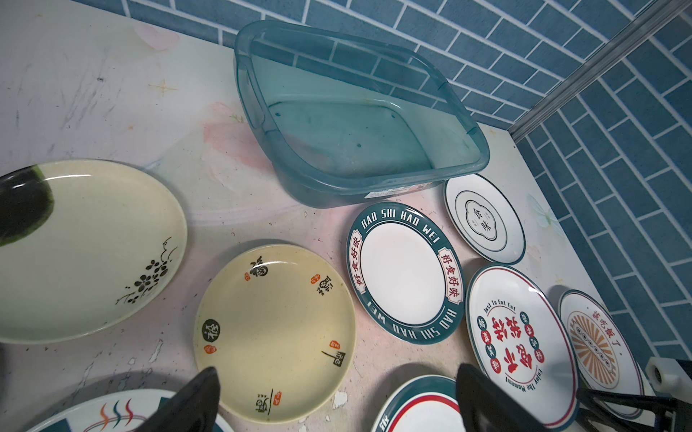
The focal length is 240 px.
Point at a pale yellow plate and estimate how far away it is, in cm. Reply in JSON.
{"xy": [275, 323], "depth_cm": 24.2}
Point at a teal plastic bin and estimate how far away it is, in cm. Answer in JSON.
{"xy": [363, 126], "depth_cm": 42.6}
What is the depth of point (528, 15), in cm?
45.0
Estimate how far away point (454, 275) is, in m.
0.35
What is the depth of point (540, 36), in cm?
48.8
